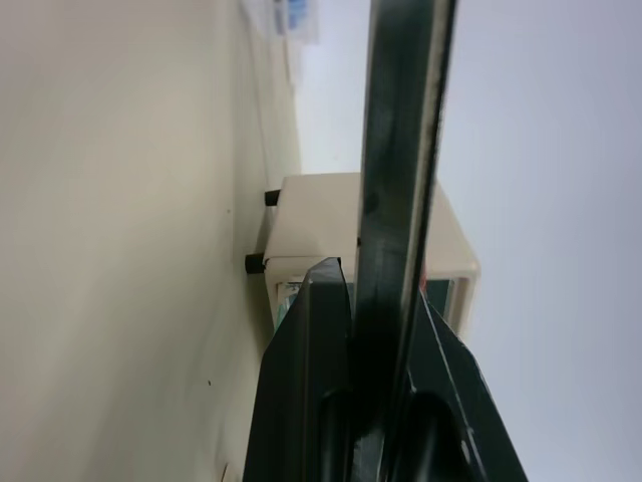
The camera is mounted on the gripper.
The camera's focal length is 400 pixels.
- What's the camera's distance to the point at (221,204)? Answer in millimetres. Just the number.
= 149
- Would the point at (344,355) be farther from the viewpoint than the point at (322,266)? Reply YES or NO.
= NO.
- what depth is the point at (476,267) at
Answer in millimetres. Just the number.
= 201
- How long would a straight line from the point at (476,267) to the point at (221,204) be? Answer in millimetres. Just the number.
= 130
